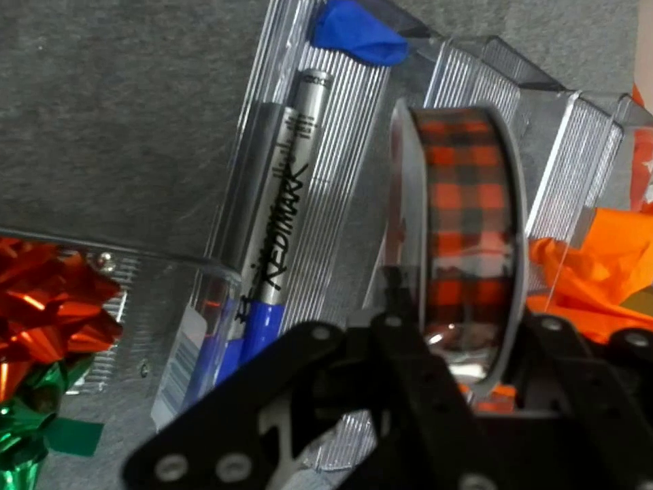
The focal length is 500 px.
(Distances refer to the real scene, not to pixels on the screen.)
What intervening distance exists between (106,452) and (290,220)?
0.466ft

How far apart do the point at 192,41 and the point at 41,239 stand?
105 millimetres

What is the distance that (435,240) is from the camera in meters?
0.13

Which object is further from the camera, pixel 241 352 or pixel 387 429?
pixel 241 352

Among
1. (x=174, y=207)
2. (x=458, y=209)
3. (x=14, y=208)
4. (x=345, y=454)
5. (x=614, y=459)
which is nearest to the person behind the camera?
(x=614, y=459)

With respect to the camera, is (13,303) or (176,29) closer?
(13,303)

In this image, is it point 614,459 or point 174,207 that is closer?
point 614,459

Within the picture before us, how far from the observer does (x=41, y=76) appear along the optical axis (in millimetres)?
198

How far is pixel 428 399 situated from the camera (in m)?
0.09

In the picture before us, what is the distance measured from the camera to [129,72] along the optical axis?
21.5 cm

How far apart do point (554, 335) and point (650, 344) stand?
21 mm

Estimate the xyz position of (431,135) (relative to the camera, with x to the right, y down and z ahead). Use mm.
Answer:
(30, -31, 142)

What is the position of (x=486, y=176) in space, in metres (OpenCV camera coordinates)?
(0.044, -0.019, 0.135)

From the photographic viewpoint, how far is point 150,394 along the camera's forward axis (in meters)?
0.25

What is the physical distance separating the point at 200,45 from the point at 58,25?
2.17 inches

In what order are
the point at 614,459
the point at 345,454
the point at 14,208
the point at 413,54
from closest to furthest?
the point at 614,459 < the point at 14,208 < the point at 413,54 < the point at 345,454

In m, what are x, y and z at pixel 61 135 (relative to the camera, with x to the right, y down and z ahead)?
(-0.105, -0.044, 0.207)

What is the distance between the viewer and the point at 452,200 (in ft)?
0.44

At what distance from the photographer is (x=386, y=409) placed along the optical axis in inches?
4.13

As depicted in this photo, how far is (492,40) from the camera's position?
1.062 ft

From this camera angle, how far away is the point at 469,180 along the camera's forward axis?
13.4cm

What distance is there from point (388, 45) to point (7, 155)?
0.19 m

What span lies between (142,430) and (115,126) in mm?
147
